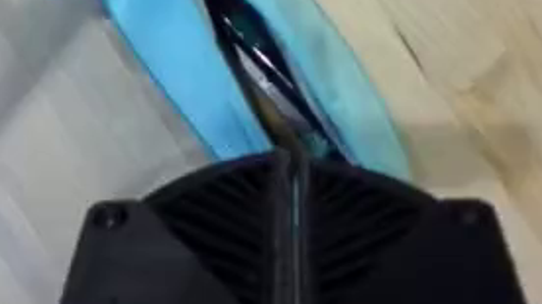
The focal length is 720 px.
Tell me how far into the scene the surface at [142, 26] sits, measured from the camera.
34.9cm
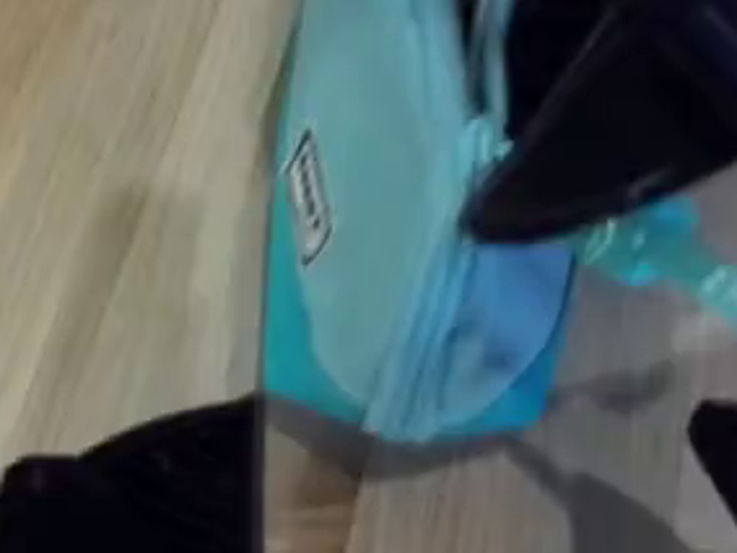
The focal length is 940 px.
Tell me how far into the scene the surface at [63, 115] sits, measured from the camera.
32.4cm
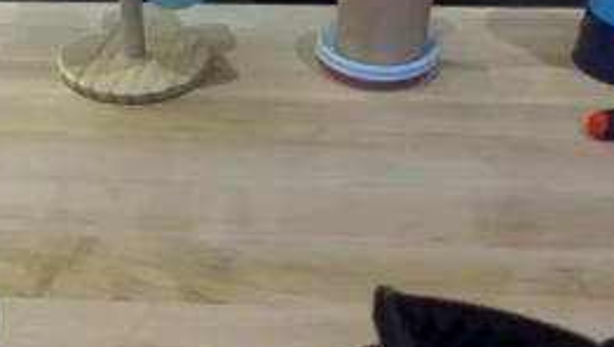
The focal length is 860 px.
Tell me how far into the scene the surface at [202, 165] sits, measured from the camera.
48.3cm
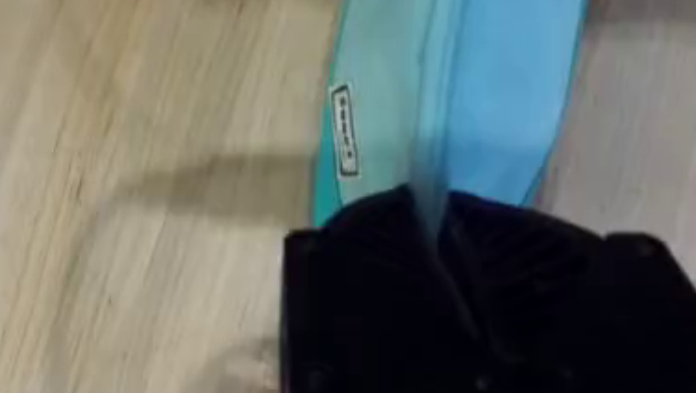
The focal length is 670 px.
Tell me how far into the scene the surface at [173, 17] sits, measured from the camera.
28.8cm
